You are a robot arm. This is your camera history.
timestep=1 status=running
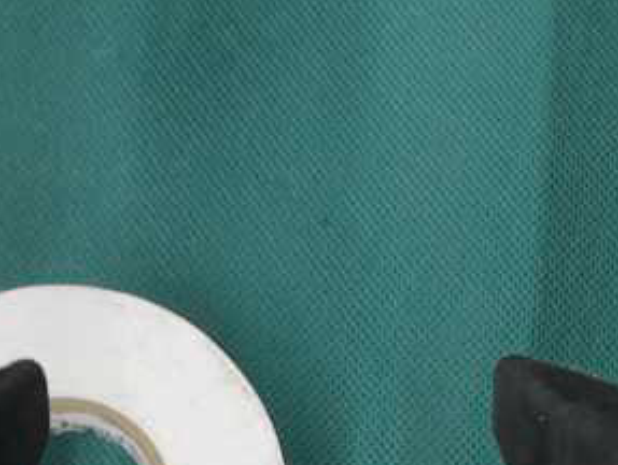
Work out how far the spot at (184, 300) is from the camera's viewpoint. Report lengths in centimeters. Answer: 25.8
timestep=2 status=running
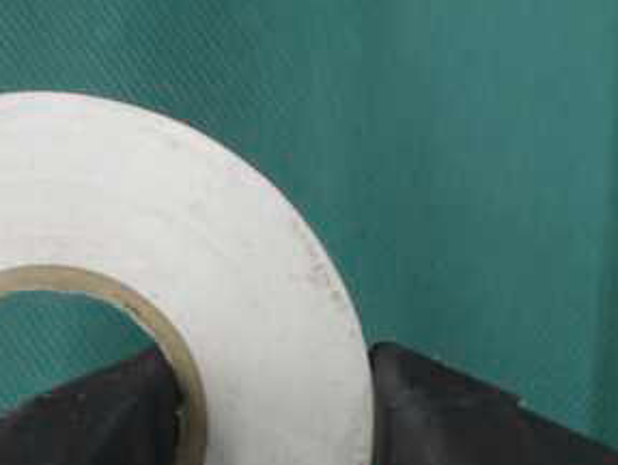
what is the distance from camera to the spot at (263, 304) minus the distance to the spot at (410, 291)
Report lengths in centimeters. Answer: -7.4
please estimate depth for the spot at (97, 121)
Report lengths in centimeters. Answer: 15.8
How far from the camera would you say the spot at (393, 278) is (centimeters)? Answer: 23.2
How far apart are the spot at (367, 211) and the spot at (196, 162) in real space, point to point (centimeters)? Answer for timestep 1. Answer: 3.3
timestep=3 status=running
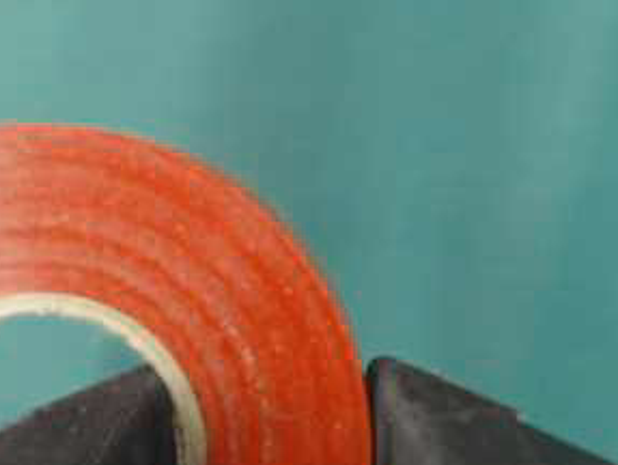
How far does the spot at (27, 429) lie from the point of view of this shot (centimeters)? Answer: 12.1
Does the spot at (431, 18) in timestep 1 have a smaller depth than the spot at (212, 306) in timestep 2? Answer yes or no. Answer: No
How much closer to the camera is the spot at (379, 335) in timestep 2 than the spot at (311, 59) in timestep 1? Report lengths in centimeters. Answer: 4.5
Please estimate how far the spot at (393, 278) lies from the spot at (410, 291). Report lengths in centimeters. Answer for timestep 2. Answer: 0.4
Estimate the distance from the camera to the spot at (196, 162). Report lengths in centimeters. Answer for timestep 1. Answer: 26.6
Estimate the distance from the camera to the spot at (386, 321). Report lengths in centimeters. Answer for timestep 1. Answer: 26.1
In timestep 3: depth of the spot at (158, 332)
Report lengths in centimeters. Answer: 14.1
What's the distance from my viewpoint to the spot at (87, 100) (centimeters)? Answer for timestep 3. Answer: 23.1
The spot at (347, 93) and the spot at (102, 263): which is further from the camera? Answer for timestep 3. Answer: spot at (347, 93)
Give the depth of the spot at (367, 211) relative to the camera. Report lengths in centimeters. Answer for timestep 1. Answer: 26.6
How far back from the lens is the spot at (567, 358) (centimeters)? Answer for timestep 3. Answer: 23.0
